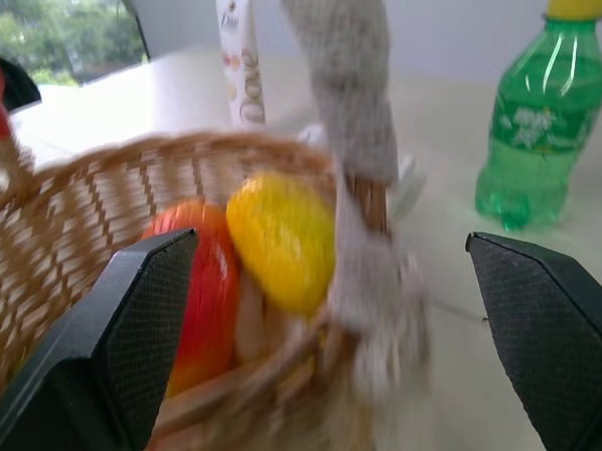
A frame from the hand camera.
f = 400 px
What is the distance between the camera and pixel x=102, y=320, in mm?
I'd say 61 mm.
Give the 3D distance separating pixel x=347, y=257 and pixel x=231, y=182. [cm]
Looks like 16.6 cm.
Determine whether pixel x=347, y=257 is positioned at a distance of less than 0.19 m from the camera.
Yes.
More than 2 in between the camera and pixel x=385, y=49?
Yes.
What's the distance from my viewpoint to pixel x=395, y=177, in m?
I'd say 0.101 m.
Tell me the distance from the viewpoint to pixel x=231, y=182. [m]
It's 0.254 m away.
